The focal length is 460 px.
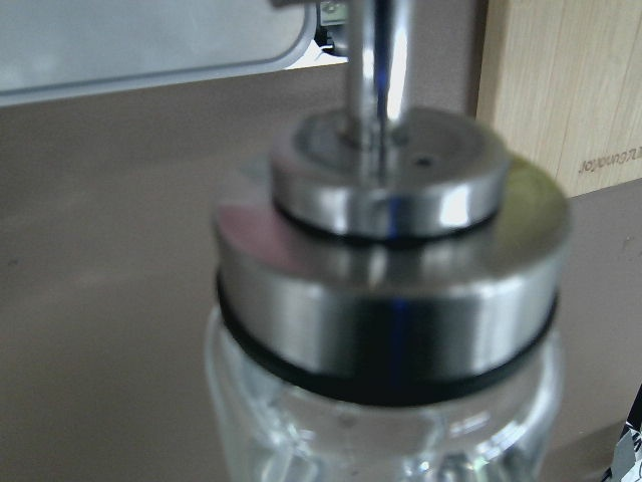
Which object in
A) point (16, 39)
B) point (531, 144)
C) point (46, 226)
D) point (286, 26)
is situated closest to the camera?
point (16, 39)

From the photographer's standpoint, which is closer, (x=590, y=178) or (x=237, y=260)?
(x=237, y=260)

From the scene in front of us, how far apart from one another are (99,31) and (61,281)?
0.136m

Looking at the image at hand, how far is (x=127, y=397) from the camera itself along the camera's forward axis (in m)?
0.296

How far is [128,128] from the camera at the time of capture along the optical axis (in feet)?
0.732

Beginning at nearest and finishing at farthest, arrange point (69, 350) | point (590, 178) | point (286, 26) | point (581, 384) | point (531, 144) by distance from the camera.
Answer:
point (286, 26) → point (69, 350) → point (531, 144) → point (590, 178) → point (581, 384)

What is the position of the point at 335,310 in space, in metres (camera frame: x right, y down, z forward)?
(0.006, 0.034, 0.218)

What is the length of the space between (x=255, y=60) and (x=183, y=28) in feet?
0.102

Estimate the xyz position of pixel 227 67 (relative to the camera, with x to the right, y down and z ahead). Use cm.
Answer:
(-3.9, -7.1, 19.2)

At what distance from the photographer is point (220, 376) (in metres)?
0.277

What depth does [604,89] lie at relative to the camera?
309 millimetres

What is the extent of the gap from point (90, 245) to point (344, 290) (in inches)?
5.33

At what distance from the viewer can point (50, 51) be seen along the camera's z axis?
0.166 m

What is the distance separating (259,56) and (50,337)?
191 mm

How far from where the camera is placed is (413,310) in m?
0.227

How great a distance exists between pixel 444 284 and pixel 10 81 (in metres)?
0.206

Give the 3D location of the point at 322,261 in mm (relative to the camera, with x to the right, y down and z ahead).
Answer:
(0, 11, 229)

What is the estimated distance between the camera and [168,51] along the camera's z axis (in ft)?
0.594

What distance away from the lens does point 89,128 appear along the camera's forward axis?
217mm

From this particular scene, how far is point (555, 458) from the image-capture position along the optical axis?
600mm

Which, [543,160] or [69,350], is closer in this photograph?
[69,350]

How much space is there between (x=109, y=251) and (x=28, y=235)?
0.038 meters

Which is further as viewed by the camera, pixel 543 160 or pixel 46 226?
pixel 543 160
